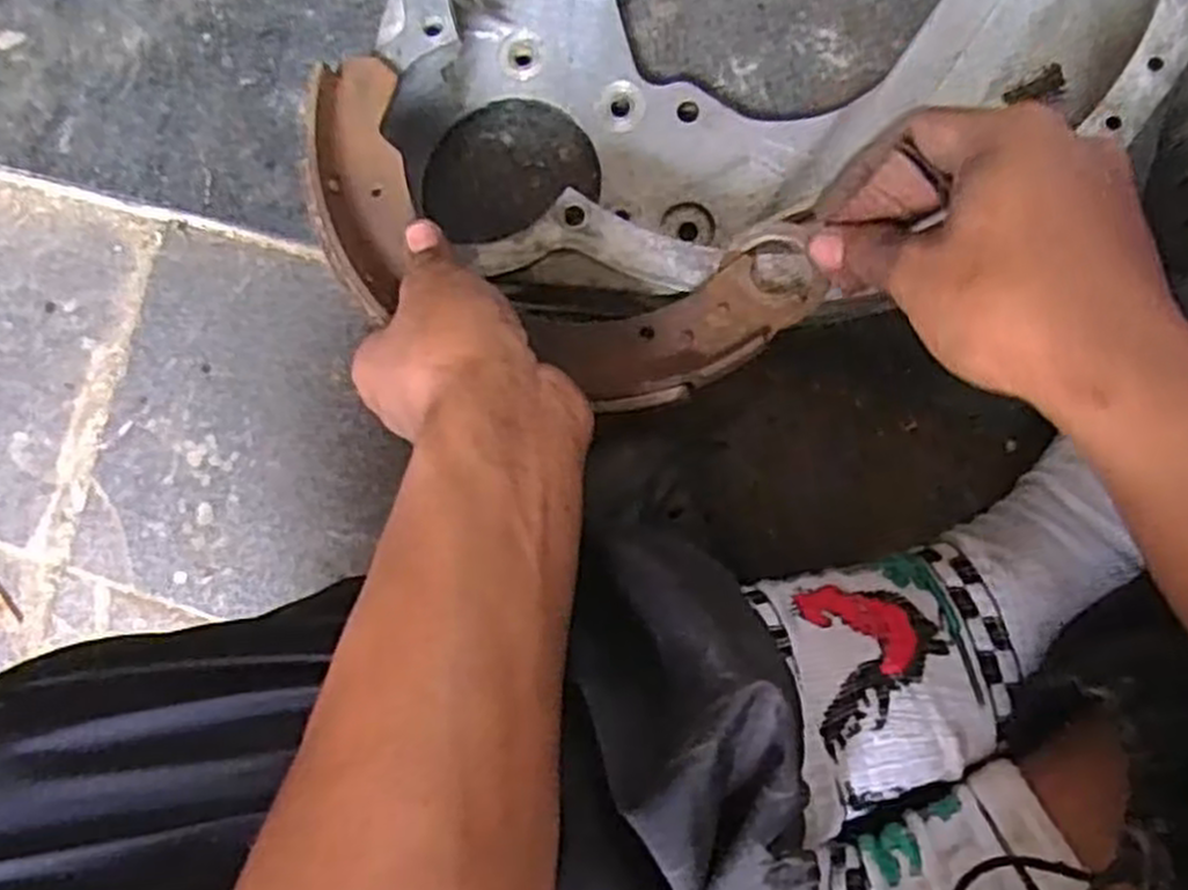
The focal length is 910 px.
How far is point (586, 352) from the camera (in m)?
0.359
